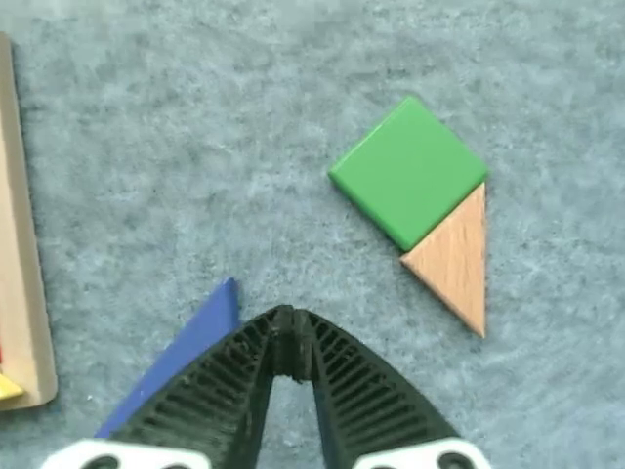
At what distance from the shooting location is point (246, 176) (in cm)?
14.0

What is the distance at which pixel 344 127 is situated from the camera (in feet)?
0.461

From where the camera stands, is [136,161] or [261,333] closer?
[261,333]

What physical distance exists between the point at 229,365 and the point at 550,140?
4.64 inches

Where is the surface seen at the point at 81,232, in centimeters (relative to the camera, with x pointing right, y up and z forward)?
(-7.7, 0.1, 14.0)

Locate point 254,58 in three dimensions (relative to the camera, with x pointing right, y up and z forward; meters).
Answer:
(-0.022, 0.056, 0.141)

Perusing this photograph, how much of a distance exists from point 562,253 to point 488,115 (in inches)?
1.94

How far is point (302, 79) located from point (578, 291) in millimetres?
110

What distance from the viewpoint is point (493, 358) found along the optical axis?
0.139 meters

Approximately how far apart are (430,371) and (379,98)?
0.289 feet

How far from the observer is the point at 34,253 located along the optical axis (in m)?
0.137

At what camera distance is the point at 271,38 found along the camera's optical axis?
0.141 m

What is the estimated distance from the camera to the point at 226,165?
0.140 metres

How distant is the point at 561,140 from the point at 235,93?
10.4cm

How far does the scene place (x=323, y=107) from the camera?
14.1 cm

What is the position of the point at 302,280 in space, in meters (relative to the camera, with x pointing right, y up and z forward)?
(-0.007, -0.015, 0.140)

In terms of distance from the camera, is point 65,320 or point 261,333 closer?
point 261,333

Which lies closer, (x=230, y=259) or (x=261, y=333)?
(x=261, y=333)

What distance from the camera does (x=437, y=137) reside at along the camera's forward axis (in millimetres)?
132

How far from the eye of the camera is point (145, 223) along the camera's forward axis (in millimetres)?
140

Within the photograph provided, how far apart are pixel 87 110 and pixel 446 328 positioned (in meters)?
0.133
